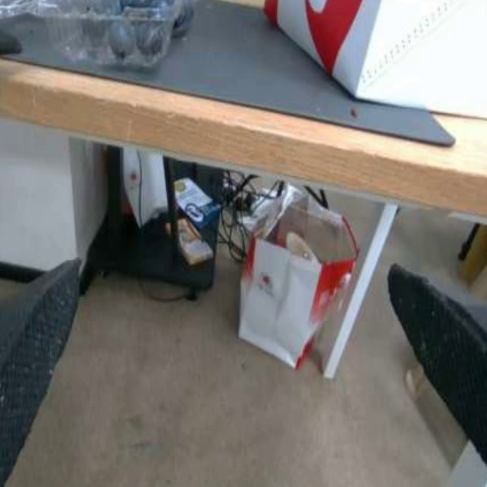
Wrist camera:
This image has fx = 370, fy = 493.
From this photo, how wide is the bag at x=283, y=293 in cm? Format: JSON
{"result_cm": 29.0}
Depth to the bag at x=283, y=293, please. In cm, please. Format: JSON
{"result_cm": 107.3}
